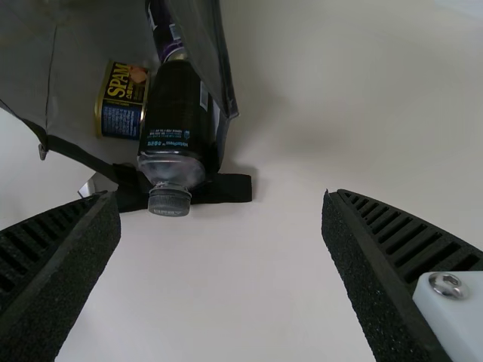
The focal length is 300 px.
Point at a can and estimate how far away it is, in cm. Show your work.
Pixel: (119, 111)
Edges: (98, 97), (145, 105)
Size in pixels = sqrt((145 - 98)^2 + (105 - 97)^2) = 48 px
Real size ≈ 4.8 cm
Depth = focal length * real size / size in pixels = 300 * 4.8 / 48 = 30.0 cm
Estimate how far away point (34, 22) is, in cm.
41.1
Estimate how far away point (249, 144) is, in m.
0.332
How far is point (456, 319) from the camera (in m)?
0.054
